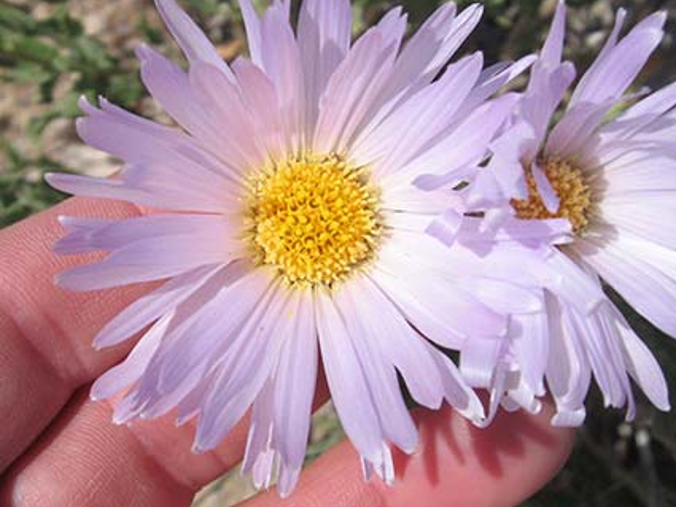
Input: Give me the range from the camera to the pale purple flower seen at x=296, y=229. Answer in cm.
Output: 16.0
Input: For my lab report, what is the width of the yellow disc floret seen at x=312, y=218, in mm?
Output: 16
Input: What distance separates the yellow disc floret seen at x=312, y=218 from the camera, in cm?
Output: 16.0
